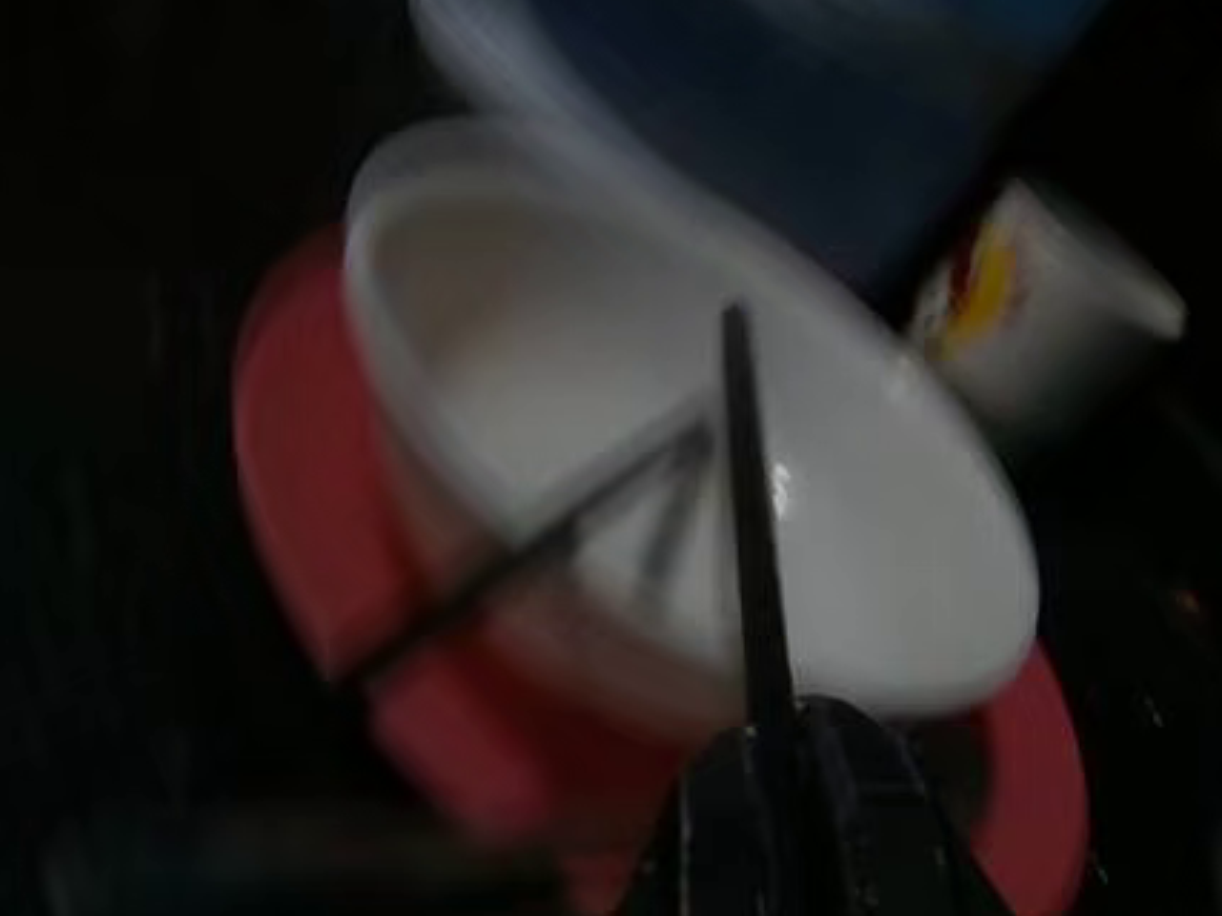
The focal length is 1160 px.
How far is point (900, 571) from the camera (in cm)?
25.8
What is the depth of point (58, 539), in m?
0.18
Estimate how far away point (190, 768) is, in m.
0.17
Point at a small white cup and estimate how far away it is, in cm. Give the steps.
Pixel: (1054, 301)
Opposite edges: (976, 231), (1100, 389)
Size in pixels = √((1100 − 976)² + (389 − 231)²) = 201 px
Actual size ≈ 7.5 cm
Distance from the camera = focal length × actual size ÷ size in pixels = 1160 × 7.5 ÷ 201 = 43.3 cm
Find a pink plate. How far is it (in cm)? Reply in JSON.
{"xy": [313, 502], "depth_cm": 19.8}
